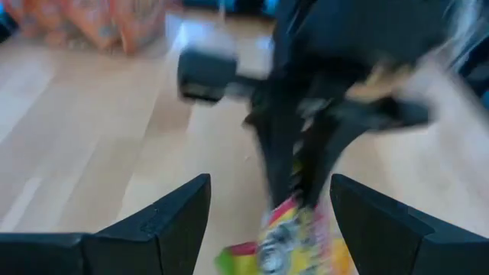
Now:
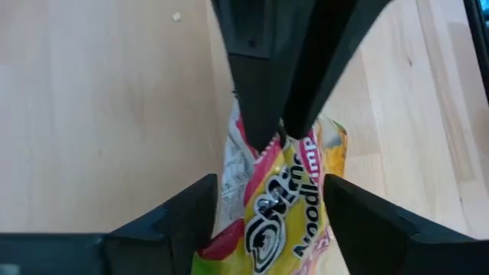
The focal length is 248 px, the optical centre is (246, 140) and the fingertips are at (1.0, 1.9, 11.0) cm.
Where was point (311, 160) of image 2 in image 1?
[318, 238]
